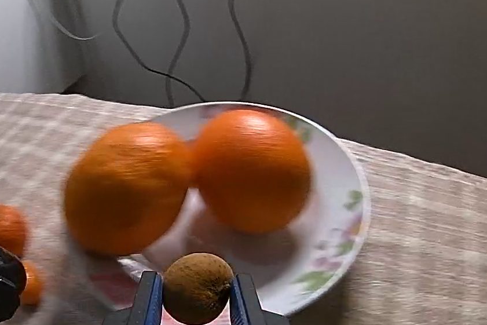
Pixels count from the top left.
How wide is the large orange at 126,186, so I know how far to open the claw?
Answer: Best guess: 71 millimeters.
